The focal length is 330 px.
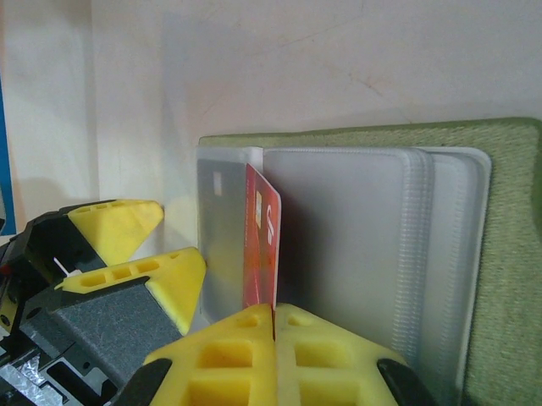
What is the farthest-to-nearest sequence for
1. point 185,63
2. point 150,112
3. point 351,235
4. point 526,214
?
point 150,112, point 185,63, point 351,235, point 526,214

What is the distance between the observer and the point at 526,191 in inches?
2.41

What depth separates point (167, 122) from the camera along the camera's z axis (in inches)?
9.46

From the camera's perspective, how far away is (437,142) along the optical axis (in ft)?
0.24

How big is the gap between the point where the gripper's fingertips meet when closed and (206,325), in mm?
115

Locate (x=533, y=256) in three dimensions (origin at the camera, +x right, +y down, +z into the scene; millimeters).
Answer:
(49, 10, 61)

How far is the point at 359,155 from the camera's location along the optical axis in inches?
3.46

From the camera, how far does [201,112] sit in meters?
0.19

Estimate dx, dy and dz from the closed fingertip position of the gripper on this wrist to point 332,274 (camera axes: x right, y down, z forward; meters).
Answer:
(0.017, -0.012, 0.005)

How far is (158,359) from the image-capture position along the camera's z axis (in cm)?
6.4

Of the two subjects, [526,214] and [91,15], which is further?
[91,15]

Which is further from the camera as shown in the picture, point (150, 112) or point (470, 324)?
point (150, 112)

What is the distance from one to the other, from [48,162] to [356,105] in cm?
62.2

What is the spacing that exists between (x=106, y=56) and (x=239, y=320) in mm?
474

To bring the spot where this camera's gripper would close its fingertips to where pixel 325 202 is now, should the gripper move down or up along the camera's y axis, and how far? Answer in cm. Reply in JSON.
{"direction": "up", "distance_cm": 3.4}

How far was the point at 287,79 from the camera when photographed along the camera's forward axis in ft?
0.39

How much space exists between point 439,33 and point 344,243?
56 mm

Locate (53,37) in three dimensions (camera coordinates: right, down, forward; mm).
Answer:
(-353, -271, 539)

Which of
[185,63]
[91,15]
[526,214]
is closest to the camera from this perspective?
[526,214]

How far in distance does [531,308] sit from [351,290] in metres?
0.04

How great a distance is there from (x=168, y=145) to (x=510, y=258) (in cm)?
21.9

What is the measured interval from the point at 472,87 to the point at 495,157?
0.051 ft

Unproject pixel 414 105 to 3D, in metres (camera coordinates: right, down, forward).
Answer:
(0.035, -0.024, 0.080)

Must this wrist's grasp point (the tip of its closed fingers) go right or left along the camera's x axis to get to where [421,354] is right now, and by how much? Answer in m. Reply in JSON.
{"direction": "right", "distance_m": 0.035}

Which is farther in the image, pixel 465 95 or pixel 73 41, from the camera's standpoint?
pixel 73 41

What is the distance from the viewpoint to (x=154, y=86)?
0.26m

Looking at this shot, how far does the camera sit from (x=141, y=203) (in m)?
0.25
